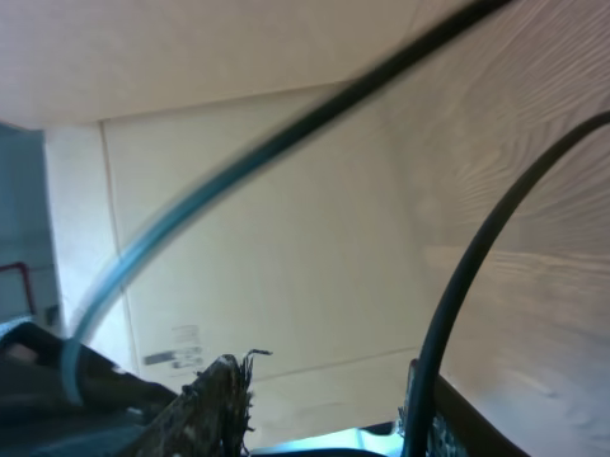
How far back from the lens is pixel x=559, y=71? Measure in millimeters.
322mm or so.
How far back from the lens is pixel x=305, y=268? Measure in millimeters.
933mm or so.
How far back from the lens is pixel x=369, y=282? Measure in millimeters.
933mm or so.
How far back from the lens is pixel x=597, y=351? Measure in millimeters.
347mm or so.
